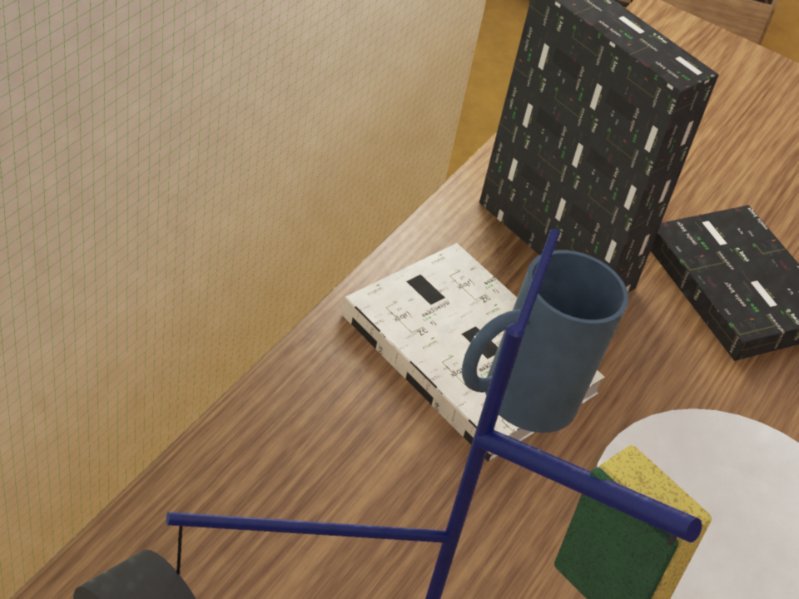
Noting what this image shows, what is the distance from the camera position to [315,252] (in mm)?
1856

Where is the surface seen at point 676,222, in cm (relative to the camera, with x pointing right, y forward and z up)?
(29.5, 142.0, 8.2)

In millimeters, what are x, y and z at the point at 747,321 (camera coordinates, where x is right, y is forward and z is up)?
(348, 1328, -22)

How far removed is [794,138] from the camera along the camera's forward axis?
160.9 centimetres

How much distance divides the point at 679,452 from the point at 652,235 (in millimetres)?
226

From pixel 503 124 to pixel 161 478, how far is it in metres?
0.51

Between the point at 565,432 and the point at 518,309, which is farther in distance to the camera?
the point at 565,432

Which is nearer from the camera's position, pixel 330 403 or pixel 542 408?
pixel 542 408

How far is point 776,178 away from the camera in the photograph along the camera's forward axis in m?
1.55

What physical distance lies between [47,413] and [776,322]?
764 millimetres

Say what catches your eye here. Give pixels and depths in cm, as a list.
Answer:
- mug [554, 341]: 82.7 cm

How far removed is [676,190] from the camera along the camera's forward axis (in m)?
1.50

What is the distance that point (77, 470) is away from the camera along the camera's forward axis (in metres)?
1.55

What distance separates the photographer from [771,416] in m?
1.28

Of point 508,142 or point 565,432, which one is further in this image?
point 508,142

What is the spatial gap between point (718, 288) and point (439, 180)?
88.2cm

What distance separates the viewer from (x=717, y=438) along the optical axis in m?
1.24

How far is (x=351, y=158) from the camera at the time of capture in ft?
5.92
